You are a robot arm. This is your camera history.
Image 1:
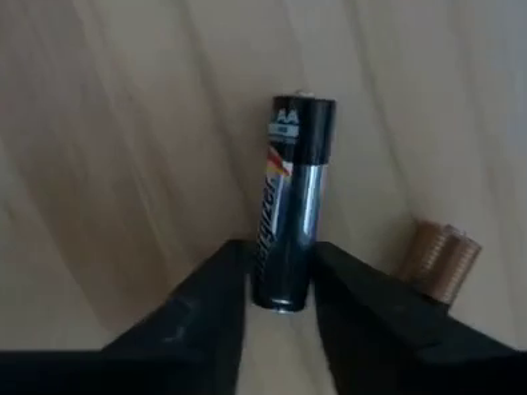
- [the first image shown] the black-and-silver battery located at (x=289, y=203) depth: 9.1 cm.
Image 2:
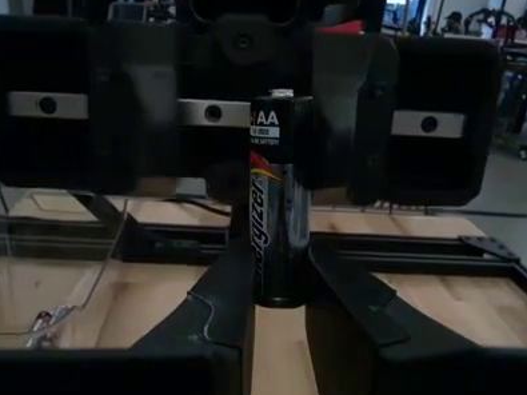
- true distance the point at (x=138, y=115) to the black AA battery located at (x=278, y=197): 7.1 cm.
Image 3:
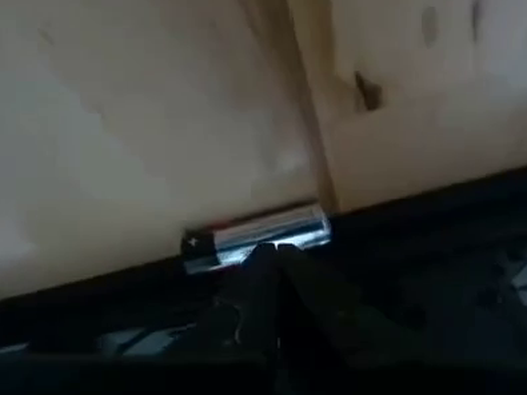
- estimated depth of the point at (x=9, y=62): 7.3 cm.
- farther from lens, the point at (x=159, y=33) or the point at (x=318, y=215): The point at (x=318, y=215).
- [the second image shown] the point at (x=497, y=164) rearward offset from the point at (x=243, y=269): 409.3 cm.
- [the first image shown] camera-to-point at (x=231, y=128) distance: 9.9 cm.
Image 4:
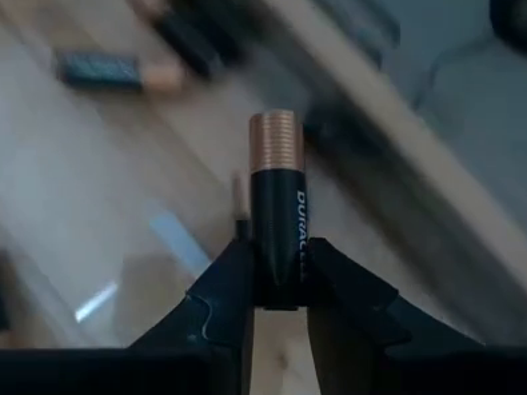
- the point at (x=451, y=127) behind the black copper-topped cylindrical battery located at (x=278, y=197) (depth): 7.2 cm.
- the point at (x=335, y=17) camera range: 17.5 cm.
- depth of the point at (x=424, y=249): 17.0 cm.
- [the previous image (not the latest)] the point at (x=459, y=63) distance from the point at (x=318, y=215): 5.8 cm.
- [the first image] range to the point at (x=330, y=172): 10.5 cm.
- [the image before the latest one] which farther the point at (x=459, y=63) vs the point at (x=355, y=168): The point at (x=355, y=168).
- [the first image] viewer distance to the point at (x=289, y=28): 9.6 cm.
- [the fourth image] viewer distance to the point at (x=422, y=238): 16.9 cm.
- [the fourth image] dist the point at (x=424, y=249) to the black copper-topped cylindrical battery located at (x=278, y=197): 9.2 cm.
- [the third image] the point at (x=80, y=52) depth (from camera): 7.4 cm.
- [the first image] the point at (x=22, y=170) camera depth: 9.3 cm.
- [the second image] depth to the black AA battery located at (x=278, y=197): 9.7 cm.
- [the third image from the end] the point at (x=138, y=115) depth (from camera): 14.3 cm.
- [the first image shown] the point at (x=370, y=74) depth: 10.2 cm.
